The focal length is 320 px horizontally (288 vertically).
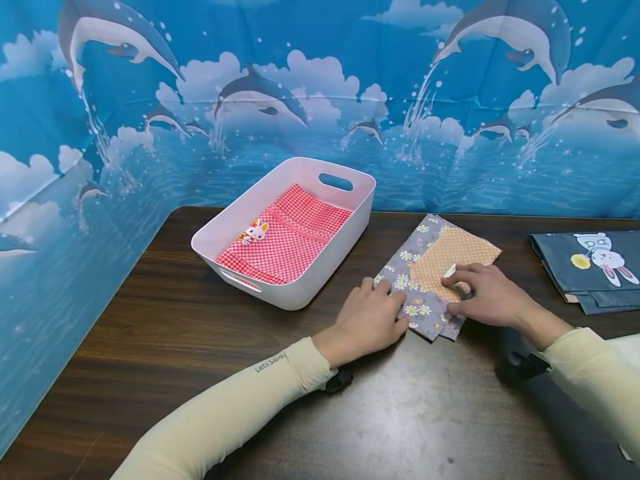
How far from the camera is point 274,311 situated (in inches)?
21.57

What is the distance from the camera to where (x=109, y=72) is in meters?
0.511

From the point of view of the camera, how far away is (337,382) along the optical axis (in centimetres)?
41.1

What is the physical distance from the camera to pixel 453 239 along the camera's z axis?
0.580m

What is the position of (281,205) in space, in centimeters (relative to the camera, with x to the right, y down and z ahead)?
(-7.9, -7.9, 66.3)

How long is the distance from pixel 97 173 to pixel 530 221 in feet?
2.603

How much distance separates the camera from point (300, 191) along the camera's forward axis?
688 millimetres

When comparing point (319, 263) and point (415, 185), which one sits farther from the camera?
point (415, 185)

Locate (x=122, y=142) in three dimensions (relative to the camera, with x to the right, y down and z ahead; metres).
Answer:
(-0.336, -0.185, 0.568)

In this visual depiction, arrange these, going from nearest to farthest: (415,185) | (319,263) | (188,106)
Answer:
(319,263), (188,106), (415,185)

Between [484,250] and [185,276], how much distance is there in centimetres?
56.2

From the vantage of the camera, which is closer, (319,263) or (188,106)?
(319,263)

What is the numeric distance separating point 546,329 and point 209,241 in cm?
49.5

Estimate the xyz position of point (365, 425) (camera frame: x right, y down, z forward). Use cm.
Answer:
(5.8, 26.4, 40.8)

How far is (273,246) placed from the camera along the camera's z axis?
61.6 centimetres

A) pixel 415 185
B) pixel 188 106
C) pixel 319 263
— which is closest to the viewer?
pixel 319 263

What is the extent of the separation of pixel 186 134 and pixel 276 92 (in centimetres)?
19.6

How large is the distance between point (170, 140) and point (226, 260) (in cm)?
28.4

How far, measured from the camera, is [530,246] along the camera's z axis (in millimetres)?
593

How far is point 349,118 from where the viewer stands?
559 mm

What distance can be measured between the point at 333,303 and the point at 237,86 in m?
0.423

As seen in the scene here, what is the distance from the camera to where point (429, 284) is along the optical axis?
533 mm

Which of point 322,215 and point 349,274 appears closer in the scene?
point 349,274
